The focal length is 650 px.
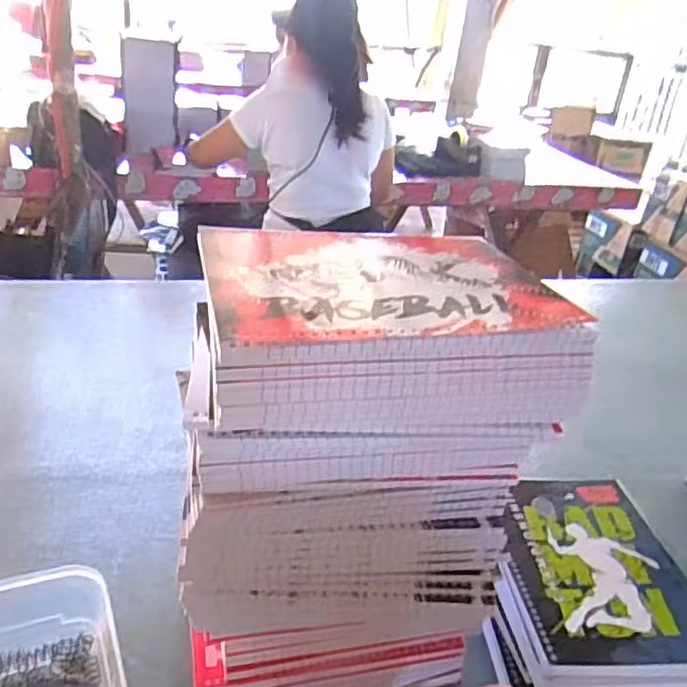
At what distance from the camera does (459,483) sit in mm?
400

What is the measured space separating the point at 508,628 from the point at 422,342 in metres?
0.30

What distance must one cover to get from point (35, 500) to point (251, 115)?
1.34 meters

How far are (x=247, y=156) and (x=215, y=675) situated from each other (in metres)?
1.82

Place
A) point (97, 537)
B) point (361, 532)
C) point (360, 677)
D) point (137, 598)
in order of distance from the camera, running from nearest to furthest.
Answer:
point (361, 532) → point (360, 677) → point (137, 598) → point (97, 537)

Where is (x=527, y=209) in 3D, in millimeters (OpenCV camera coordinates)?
(782, -569, 2753)

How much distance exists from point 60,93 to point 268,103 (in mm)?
577

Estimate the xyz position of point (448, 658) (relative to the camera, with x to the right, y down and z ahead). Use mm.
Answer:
(81, 244, 502)

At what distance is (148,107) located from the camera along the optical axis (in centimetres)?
214.3

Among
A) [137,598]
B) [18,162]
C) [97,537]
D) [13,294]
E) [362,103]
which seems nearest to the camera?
[137,598]

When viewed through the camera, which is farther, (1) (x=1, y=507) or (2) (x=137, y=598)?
(1) (x=1, y=507)

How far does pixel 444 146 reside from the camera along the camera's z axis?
104.90 inches

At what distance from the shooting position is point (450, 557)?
0.41 m

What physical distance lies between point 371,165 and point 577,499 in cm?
137.5

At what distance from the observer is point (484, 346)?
1.079 feet

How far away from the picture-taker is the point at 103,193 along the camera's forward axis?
1.96m

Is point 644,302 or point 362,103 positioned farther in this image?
point 362,103

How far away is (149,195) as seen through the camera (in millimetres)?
2079

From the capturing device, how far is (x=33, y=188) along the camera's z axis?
1.98 metres

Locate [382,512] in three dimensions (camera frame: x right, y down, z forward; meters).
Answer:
(0.024, 0.103, 0.395)

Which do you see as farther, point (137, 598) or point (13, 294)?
point (13, 294)

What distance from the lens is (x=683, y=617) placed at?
19.01 inches

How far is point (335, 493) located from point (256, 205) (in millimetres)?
1839
